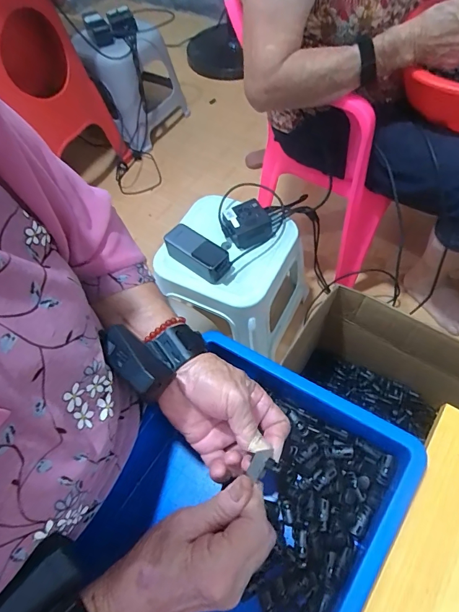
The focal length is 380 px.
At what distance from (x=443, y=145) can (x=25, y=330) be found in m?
0.67

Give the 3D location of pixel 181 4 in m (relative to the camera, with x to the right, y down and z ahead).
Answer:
(-0.245, -1.531, 1.966)

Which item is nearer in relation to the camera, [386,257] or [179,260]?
[179,260]

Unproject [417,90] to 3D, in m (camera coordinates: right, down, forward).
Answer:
(0.300, -0.344, 0.611)

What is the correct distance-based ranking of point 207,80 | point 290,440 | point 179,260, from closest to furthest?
point 290,440
point 179,260
point 207,80

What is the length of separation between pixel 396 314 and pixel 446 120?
0.33 m

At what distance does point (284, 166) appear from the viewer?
0.88 m

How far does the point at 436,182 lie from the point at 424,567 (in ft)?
1.84

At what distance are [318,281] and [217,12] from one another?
158.6 centimetres

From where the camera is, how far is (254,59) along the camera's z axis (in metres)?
0.59

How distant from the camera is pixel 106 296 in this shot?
0.36m

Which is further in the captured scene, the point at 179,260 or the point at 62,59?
the point at 62,59

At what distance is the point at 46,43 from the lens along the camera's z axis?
98.3 cm

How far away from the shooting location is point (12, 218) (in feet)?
0.83

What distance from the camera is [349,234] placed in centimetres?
86.0

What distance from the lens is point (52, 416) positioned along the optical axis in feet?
0.85

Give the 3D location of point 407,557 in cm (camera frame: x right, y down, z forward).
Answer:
(13.7, 19.4, 28.7)

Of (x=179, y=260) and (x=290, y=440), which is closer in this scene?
(x=290, y=440)

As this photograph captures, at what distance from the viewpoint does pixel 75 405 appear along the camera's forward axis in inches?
11.26

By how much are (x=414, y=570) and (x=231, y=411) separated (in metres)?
0.18

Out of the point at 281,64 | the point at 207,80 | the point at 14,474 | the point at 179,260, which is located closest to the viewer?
the point at 14,474

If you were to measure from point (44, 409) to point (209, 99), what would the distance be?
1593mm

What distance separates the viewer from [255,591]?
0.33 m
